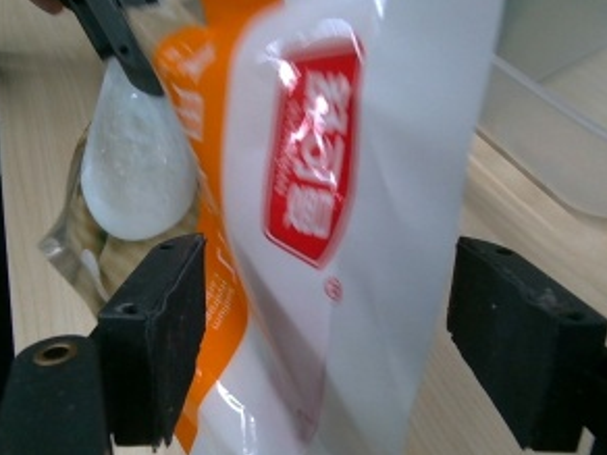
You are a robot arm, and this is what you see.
**Question:** The spot at pixel (50, 331) and the spot at pixel (510, 298): which one is nearer to the camera?
**Answer:** The spot at pixel (510, 298).

**Question:** I want the one farther from the camera, the spot at pixel (163, 312) or the spot at pixel (425, 399).
**Answer:** The spot at pixel (425, 399).

**Question:** Is it more than 41 centimetres from the camera to the spot at pixel (562, 175)? (Y/N)
**Answer:** N.

**Question:** Which one is closer up, the spot at pixel (11, 15) or the spot at pixel (568, 258)?
**Answer:** The spot at pixel (568, 258).

**Question:** What's the 3D distance the spot at pixel (11, 15) to the spot at pixel (163, 312)? Report lengths in centimetres.
**Answer:** 44.4 centimetres.

